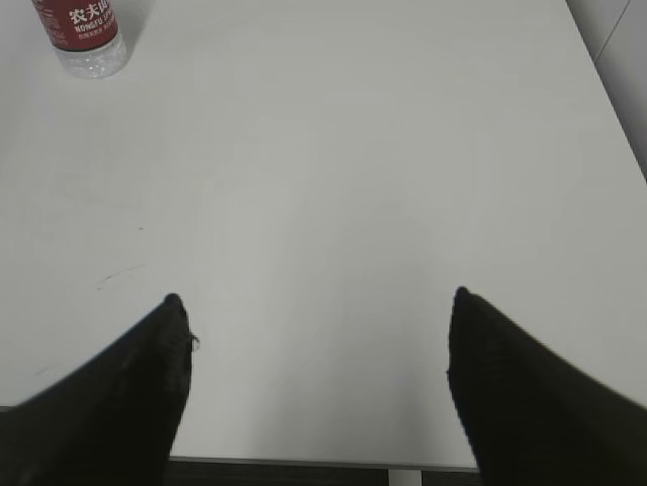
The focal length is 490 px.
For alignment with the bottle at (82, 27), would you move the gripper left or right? With the gripper as reference, the bottle at (82, 27) sits to the left.
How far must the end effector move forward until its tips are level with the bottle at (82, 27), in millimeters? In the pointing direction, the distance still to close between the jaws and the bottle at (82, 27) is 373 millimeters.
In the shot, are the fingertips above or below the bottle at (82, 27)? The fingertips appear below the bottle at (82, 27) in the shot.
